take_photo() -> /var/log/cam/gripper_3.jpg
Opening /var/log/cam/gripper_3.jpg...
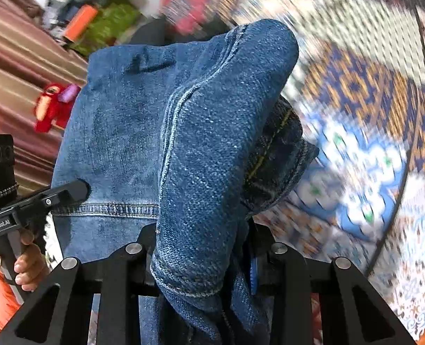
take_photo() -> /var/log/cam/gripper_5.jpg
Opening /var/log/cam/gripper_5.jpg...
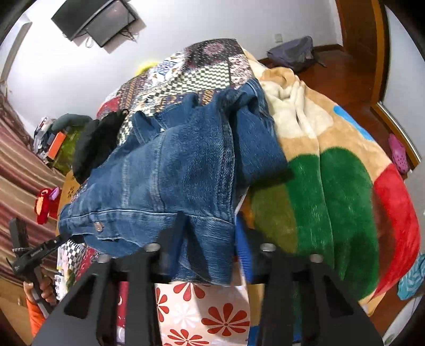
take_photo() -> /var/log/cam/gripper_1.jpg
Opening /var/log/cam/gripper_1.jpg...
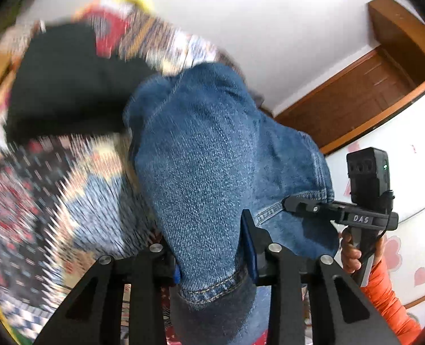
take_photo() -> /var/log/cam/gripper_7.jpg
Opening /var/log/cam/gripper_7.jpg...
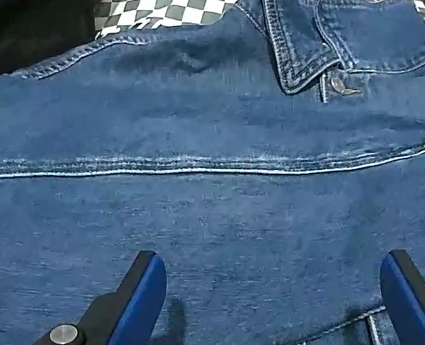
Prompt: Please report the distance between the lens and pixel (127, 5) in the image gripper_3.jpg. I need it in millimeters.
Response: roughly 1160 mm

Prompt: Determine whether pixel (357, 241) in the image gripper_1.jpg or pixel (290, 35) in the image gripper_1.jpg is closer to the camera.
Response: pixel (357, 241) in the image gripper_1.jpg

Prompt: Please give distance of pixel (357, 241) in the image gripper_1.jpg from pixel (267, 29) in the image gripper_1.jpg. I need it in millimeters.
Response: roughly 1614 mm

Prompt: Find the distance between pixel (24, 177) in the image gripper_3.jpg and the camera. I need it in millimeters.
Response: roughly 1266 mm

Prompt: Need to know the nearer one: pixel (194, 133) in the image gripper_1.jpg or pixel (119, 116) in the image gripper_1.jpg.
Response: pixel (194, 133) in the image gripper_1.jpg

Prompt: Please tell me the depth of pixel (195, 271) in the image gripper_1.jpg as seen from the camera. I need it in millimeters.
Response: roughly 80 mm

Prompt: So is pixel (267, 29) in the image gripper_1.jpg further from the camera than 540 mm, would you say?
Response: yes

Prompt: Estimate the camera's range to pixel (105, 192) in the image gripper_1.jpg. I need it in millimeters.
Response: roughly 207 mm

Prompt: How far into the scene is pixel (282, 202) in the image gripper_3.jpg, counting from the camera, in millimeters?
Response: roughly 238 mm

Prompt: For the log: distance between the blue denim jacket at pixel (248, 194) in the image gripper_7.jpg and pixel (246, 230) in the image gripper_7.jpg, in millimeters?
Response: roughly 22 mm

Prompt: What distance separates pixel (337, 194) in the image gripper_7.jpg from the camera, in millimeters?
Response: roughly 211 mm

